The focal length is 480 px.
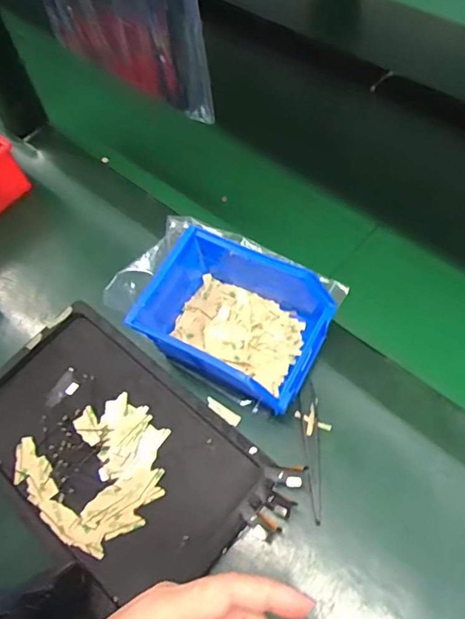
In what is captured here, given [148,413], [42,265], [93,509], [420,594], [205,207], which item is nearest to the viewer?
[420,594]

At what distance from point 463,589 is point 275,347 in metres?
0.22

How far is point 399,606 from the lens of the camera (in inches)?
13.07

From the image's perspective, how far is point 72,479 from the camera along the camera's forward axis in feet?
1.27

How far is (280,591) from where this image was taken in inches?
8.94

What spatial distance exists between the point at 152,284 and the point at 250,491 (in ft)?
0.60

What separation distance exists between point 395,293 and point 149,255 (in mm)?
249

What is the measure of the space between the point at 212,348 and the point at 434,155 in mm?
441

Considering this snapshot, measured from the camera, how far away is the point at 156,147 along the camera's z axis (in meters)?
0.73

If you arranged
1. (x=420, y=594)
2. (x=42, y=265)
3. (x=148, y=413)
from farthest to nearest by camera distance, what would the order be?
(x=42, y=265)
(x=148, y=413)
(x=420, y=594)

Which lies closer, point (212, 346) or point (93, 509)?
point (93, 509)

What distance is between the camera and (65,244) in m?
0.65

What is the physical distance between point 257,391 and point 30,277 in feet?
1.23

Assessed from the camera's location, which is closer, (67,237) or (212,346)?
(212,346)

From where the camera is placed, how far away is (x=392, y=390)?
0.42m

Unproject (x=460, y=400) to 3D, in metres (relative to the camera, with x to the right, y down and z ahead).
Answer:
(0.227, 0.090, 0.477)

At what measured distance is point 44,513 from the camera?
1.244 feet

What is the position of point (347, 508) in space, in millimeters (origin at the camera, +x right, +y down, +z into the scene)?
(88, 153, 365)

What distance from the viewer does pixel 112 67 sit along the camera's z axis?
43.0cm

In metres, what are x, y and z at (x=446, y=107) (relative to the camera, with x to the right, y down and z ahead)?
(0.278, -0.263, 0.629)

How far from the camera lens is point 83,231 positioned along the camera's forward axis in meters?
0.66

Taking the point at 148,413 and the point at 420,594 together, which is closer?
the point at 420,594

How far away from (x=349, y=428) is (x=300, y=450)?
45 mm
